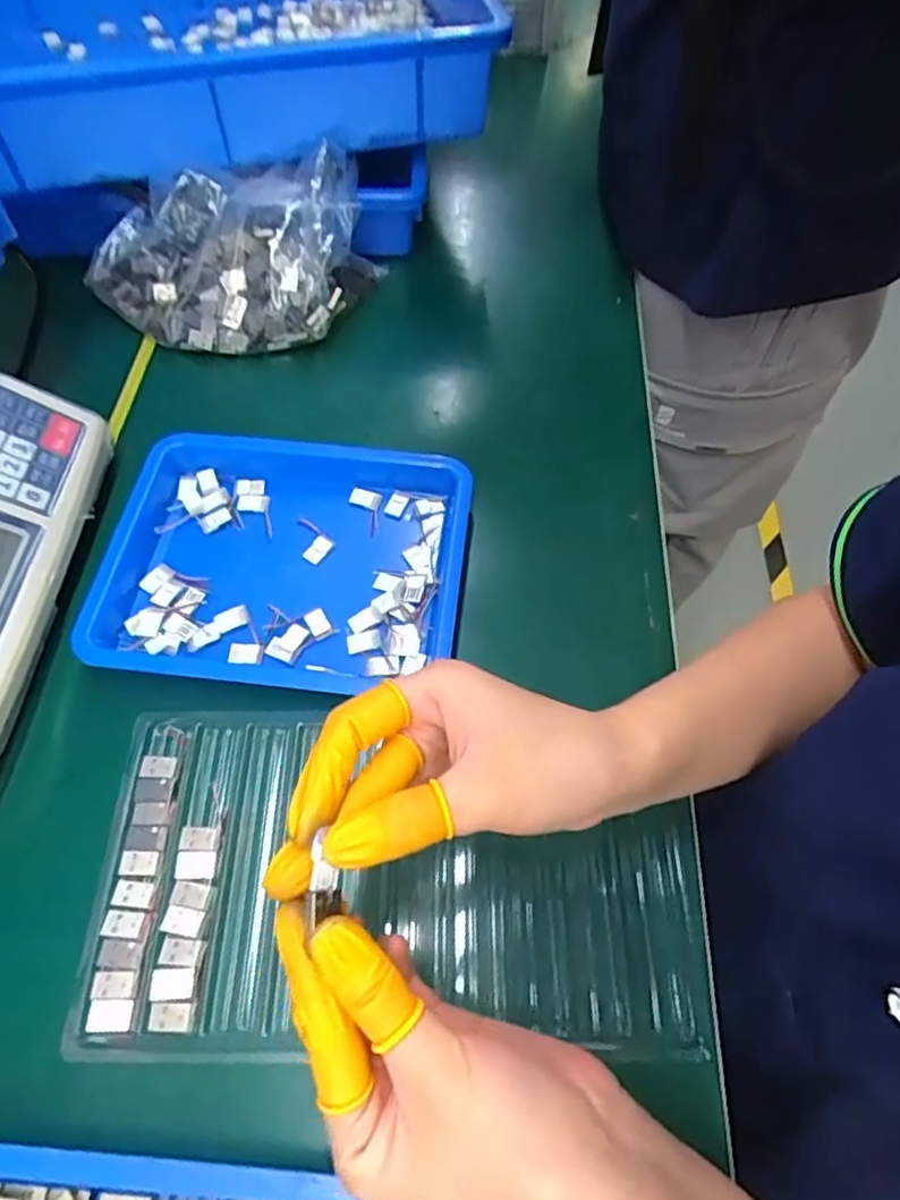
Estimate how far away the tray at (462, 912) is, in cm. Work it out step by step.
Opposite edges: (97, 891), (700, 887)
True size ≈ 30.9 cm
Apparent size = √((700 − 97)² + (891 − 887)²) = 603 px
Focal length ≈ 680 px
Depth = focal length × true size ÷ apparent size = 680 × 30.9 ÷ 603 = 34.8 cm
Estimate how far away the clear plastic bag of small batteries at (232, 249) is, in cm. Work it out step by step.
Opposite edges: (84, 281), (354, 224)
True size ≈ 21.1 cm
Apparent size = √((354 − 84)² + (281 − 224)²) = 276 px
Depth = focal length × true size ÷ apparent size = 680 × 21.1 ÷ 276 = 52.0 cm
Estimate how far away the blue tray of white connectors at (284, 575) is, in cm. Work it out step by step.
Opposite edges: (105, 551), (461, 590)
True size ≈ 22.4 cm
Apparent size = √((461 − 105)² + (590 − 551)²) = 358 px
Depth = focal length × true size ÷ apparent size = 680 × 22.4 ÷ 358 = 42.5 cm
